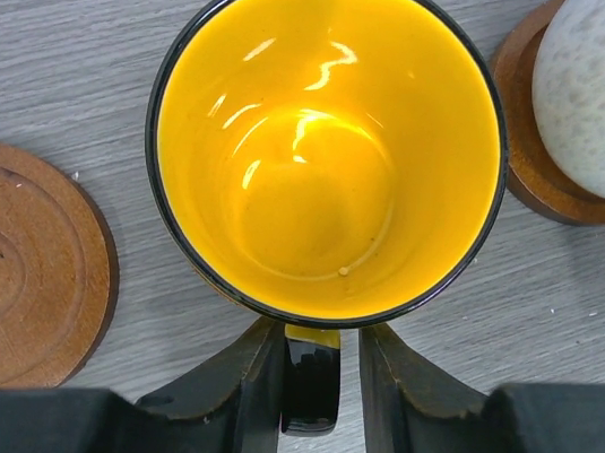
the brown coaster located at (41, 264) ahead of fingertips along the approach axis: 1.2 in
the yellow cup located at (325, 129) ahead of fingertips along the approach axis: 2.1 in
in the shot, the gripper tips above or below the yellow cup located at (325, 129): Below
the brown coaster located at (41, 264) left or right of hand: Left
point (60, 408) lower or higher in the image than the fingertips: Lower
